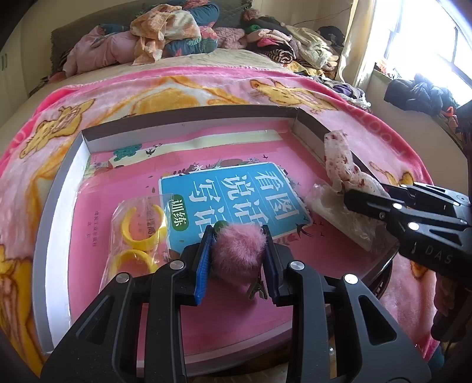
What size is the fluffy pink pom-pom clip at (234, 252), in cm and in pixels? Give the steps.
Actual span ~ 2.8 cm
Edge pixels: (212, 248), (262, 258)
Apparent span = sqrt((262 - 212)**2 + (258 - 248)**2) = 51 px
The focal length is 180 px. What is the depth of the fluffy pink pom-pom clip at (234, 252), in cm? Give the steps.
Distance = focal length * actual span / apparent span = 180 * 2.8 / 51 = 9.9 cm
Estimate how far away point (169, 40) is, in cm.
70.0
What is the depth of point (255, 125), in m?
0.236
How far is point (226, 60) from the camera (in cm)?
72.6
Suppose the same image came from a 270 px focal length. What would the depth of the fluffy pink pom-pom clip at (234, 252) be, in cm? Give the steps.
Distance = focal length * actual span / apparent span = 270 * 2.8 / 51 = 14.8 cm
